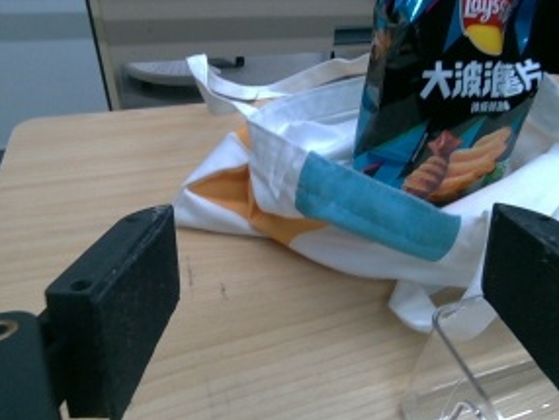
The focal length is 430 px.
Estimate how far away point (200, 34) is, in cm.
136.3
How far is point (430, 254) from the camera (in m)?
0.235
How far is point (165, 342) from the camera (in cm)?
25.8
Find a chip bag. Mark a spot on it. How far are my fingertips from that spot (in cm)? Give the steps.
Where the fingertips would meet: pixel (323, 233), depth ≈ 11.4 cm
Chip bag: pixel (456, 73), depth ≈ 26.7 cm
Ahead = object depth − fingertip depth = 26.7 − 11.4 = 15.3 cm
Right of the fingertips ≈ 9.7 cm
Down from the fingertips ≈ -9.1 cm
Straight-line distance = √(ahead² + right² + down²) = √(15.3² + 9.7² + (-9.1)²) = 20.3 cm
